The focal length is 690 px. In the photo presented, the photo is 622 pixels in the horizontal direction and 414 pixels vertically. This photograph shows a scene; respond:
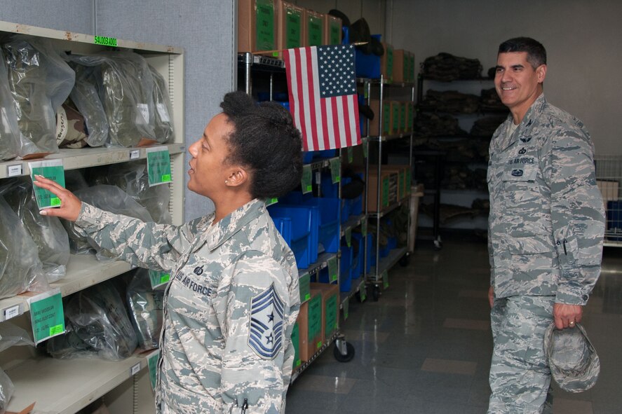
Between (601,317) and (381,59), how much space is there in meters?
2.98

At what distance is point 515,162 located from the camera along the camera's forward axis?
9.78 ft

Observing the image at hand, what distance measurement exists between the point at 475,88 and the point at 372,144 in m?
2.08

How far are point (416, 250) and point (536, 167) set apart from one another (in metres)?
5.75

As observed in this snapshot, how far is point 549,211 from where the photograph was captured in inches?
114

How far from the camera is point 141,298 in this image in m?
2.88

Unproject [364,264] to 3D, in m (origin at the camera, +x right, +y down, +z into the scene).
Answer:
(0.48, 0.52, 6.22)

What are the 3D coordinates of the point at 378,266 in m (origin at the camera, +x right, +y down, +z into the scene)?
(0.63, 0.55, 6.45)

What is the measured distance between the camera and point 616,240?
8.02m

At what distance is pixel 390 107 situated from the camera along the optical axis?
6672mm

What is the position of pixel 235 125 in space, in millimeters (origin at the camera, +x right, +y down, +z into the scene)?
(-184, -202, 1703)

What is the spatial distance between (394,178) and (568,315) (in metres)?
4.16

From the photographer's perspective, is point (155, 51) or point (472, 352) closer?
point (155, 51)

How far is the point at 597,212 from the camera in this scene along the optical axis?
2.75 metres

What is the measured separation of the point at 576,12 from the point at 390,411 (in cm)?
691

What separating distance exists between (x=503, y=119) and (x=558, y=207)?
645 cm

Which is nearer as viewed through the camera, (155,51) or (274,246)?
(274,246)

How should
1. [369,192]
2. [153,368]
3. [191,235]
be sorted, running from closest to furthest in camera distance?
[191,235]
[153,368]
[369,192]

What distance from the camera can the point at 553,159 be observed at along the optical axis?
2844mm

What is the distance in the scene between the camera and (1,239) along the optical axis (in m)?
2.12

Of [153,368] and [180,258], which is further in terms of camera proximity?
[153,368]

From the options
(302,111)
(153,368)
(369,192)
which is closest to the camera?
(153,368)

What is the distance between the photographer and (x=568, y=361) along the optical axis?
2791mm
